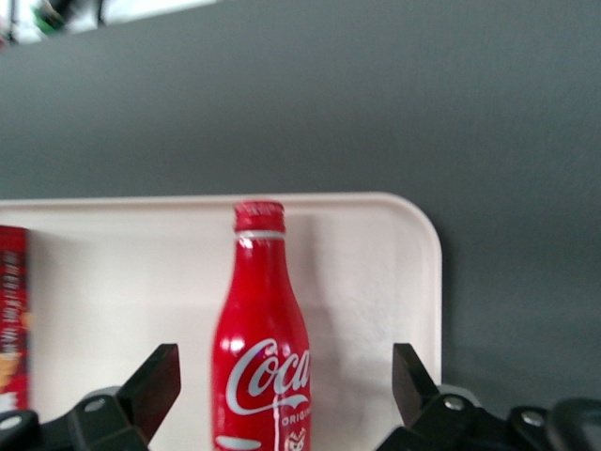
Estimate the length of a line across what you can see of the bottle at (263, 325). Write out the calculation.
True size ≈ 4.4 cm
Opposite edges: (217, 325), (304, 325)
Size in the image = 304 - 217 = 87 px
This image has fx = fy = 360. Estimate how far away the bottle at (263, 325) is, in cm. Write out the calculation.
Distance from the camera = focal length · true size / size in the image = 360 · 4.4 / 87 = 18.2 cm
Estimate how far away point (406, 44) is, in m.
0.238
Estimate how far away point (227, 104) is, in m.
0.264
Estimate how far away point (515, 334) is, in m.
0.194
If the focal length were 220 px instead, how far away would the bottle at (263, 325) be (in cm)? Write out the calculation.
Distance from the camera = focal length · true size / size in the image = 220 · 4.4 / 87 = 11.1 cm
